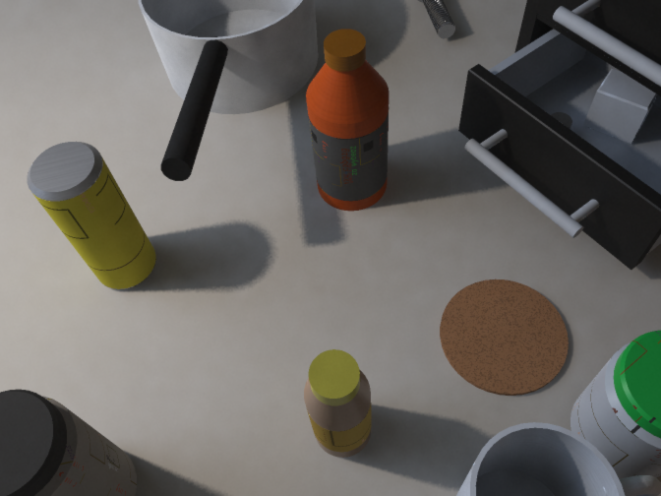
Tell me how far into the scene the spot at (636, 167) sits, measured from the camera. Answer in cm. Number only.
54.1
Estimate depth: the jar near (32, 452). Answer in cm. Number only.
32.5
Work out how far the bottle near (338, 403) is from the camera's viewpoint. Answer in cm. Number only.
36.0
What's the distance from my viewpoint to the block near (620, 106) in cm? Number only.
53.2
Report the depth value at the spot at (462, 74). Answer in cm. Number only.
63.9
